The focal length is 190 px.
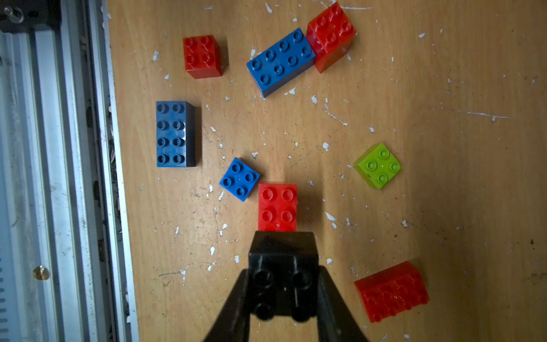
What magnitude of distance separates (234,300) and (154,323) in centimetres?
22.7

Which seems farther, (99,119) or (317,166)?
(99,119)

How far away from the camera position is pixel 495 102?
0.202 m

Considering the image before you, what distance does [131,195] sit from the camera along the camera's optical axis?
0.218 meters

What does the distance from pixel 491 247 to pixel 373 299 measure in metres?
0.142

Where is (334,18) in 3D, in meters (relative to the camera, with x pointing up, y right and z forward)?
(0.124, 0.051, 0.169)

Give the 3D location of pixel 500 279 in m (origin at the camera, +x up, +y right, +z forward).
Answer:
(-0.111, 0.242, 0.206)

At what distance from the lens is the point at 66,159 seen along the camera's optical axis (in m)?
0.219

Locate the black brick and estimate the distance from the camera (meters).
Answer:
[282, 275], 0.082 meters

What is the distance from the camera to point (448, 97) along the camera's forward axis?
0.203 m

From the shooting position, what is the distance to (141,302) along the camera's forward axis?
0.730ft

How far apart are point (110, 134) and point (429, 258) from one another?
15.56 inches

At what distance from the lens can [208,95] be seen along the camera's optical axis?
0.694 feet

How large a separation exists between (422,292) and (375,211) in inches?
3.25

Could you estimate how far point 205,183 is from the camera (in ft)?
0.704

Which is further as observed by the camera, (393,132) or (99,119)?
(99,119)

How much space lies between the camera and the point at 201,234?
21.7 centimetres
